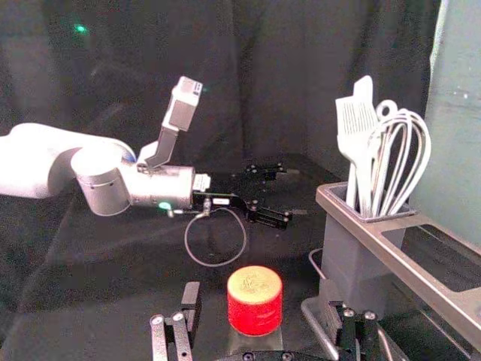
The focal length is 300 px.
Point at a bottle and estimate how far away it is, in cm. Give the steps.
Position in the image: (254, 286)
Opposite edges: (228, 311), (281, 310)
Span in pixels = sqrt((281 - 228)^2 + (311 - 310)^2) = 53 px
True span: about 2.8 cm
Distance from the camera = focal length * true span / span in pixels = 300 * 2.8 / 53 = 15.8 cm
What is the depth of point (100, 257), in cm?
44.9
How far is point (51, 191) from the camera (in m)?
0.38
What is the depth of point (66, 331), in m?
0.33
